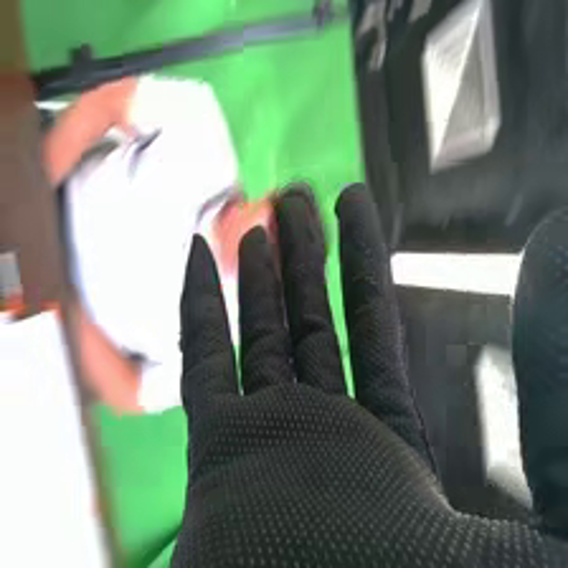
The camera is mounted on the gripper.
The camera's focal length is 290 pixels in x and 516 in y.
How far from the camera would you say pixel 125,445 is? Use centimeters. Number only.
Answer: 126.5
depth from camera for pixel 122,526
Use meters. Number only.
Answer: 1.277
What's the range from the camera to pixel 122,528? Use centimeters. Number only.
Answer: 127.7
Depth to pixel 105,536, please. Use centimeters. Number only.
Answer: 41.1
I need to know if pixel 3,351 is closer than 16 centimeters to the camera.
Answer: no
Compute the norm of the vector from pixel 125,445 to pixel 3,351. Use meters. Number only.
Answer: 1.162
